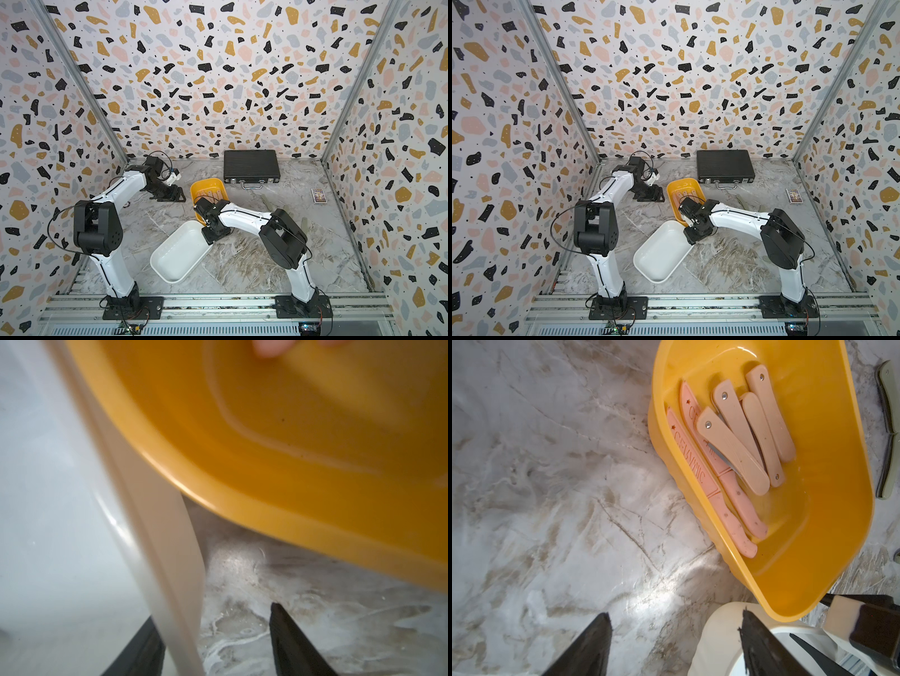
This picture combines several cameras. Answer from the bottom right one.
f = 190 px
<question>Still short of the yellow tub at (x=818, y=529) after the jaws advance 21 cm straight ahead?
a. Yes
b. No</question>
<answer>b</answer>
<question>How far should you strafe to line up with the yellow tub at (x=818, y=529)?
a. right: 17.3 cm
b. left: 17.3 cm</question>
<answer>a</answer>
